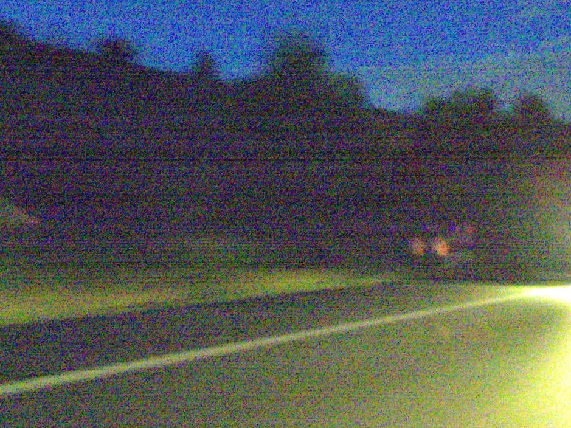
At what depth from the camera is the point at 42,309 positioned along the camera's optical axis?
9.24m

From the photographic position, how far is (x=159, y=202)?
1757 cm

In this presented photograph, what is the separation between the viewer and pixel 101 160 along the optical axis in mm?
18613

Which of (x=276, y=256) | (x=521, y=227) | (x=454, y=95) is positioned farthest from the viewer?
(x=454, y=95)

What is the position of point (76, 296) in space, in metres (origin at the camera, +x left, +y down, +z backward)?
(3.46, 1.32, -9.66)

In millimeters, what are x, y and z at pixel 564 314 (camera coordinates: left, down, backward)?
(-4137, 1455, -9575)

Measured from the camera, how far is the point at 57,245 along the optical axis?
1323 cm

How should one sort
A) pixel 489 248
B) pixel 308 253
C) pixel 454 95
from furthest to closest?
pixel 454 95 > pixel 489 248 > pixel 308 253

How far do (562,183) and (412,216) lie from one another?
878 inches

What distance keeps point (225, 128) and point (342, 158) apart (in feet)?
19.4

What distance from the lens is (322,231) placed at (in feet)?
66.3

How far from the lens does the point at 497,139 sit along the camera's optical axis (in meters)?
42.5

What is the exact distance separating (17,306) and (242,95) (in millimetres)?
21723

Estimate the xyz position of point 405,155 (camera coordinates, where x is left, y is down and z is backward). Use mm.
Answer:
(-5978, -2837, -31204)

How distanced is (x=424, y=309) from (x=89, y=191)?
1035 centimetres

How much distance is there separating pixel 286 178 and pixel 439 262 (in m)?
7.70

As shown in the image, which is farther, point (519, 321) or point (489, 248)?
point (489, 248)

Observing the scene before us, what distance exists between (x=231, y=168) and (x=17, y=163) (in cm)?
859

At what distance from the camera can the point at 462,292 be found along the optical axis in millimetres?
11969

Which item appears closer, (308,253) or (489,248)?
(308,253)

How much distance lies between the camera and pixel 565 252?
24.6 metres

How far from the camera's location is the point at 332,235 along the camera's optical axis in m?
20.4

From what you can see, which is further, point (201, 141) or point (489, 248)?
point (489, 248)
